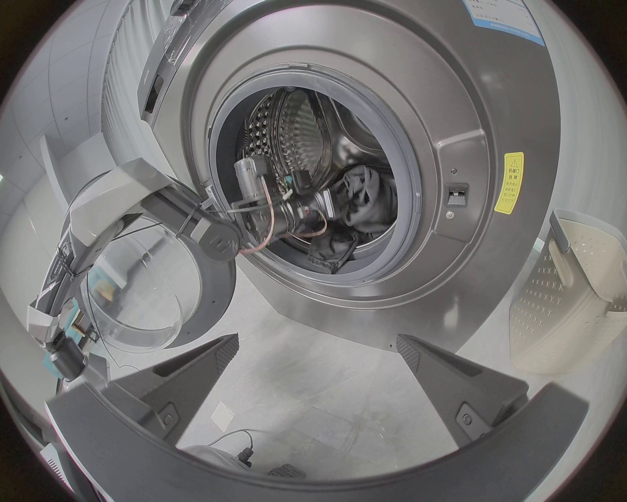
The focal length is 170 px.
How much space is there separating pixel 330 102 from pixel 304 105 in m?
0.08

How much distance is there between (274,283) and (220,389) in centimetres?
48.8

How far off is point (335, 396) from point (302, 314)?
26.2cm

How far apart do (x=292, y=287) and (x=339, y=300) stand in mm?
122

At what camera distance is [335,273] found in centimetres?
30.9

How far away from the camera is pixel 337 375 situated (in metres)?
0.42

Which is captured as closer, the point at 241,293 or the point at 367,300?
the point at 367,300

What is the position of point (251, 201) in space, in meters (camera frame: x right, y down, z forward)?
(-0.085, -0.068, 0.223)

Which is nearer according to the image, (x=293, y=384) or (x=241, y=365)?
(x=293, y=384)

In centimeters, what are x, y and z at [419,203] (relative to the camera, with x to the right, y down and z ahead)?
(9.8, -4.4, 13.7)

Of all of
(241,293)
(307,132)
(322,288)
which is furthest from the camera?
(241,293)

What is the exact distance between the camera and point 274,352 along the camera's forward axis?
540 mm

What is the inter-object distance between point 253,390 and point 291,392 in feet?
0.46

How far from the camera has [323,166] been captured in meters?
0.45

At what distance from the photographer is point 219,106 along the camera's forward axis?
0.502 ft

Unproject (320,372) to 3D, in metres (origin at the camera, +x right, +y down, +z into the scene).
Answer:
(0.023, 0.365, 0.443)

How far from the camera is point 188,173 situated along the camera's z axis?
27.5cm

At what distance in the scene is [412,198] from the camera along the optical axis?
0.461ft

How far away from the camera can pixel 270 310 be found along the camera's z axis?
69.6 cm

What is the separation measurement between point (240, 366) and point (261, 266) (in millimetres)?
433

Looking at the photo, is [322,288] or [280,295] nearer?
[322,288]

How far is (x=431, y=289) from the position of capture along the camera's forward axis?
197 millimetres

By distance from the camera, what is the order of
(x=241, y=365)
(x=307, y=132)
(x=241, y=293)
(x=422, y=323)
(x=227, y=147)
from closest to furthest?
(x=227, y=147) < (x=422, y=323) < (x=307, y=132) < (x=241, y=365) < (x=241, y=293)
